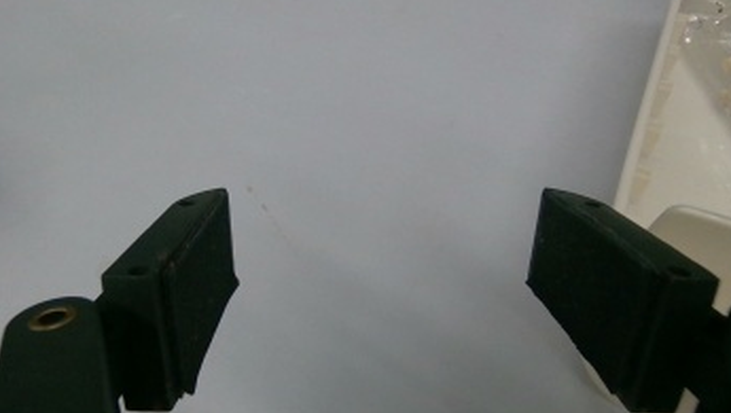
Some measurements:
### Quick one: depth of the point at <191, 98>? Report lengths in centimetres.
25 centimetres

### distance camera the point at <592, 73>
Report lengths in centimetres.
23 centimetres

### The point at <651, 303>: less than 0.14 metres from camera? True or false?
true

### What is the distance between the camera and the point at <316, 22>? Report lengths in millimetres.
278 millimetres

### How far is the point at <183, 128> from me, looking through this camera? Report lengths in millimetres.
239 millimetres

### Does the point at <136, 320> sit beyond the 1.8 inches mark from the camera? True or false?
true

